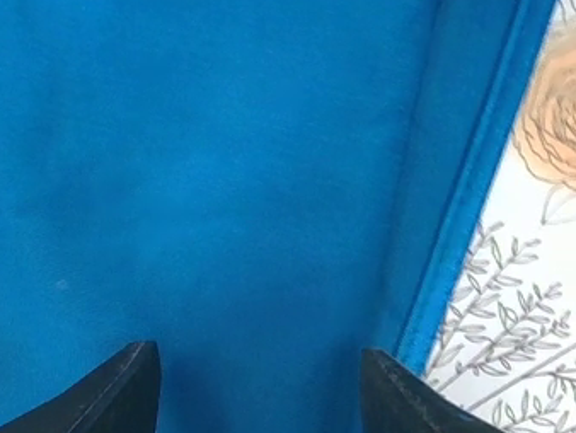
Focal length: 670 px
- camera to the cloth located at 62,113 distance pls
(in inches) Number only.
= 6.2
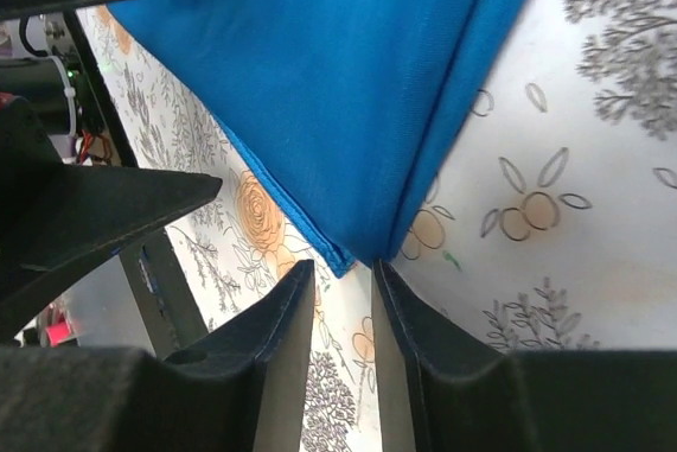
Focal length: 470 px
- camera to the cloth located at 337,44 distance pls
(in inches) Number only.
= 5.7
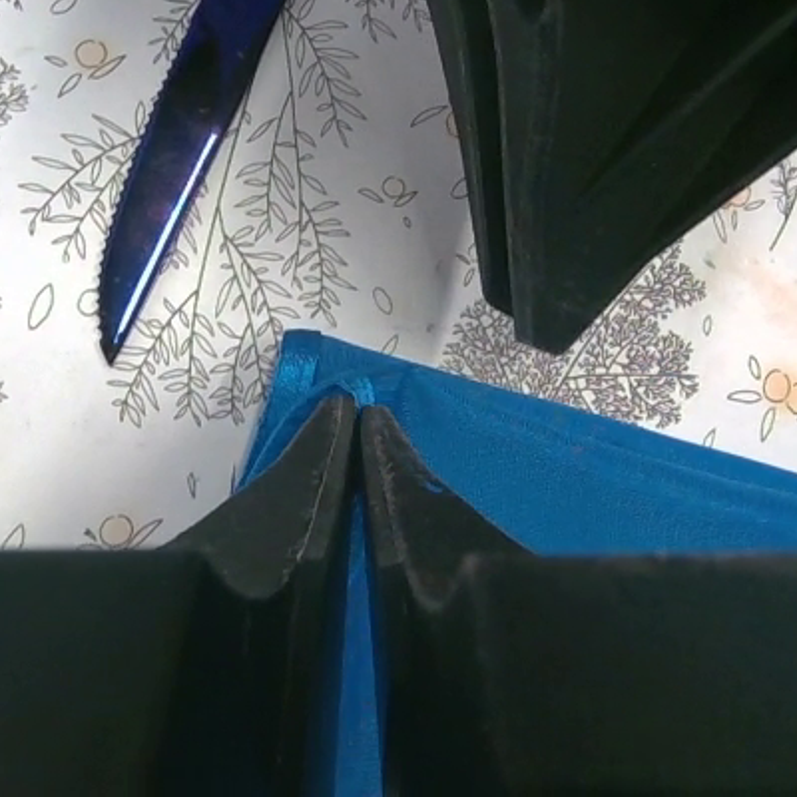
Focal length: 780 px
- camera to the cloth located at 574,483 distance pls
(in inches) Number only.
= 7.9
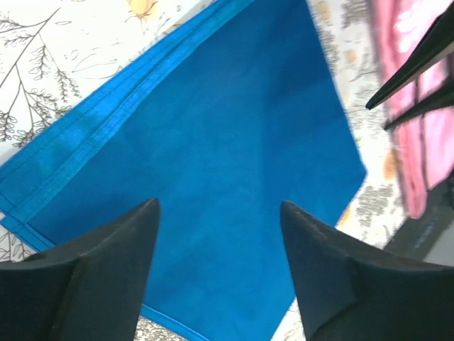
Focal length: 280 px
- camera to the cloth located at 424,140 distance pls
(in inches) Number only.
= 15.1
